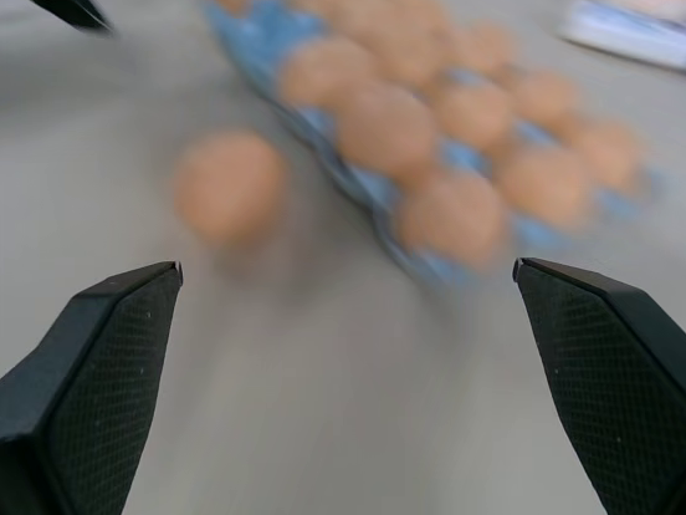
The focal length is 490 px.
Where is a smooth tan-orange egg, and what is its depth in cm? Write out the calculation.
Location: (544, 182)
Edges: (501, 164), (591, 201)
Size in the image = √((591 − 501)² + (201 − 164)²) = 97 px
Actual size ≈ 4.1 cm
Depth = focal length × actual size ÷ size in the image = 490 × 4.1 ÷ 97 = 20.7 cm
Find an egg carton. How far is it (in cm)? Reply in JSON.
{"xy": [249, 54], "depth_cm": 28.5}
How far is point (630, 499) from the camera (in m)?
0.065
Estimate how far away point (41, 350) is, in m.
0.063
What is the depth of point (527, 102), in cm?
25.2
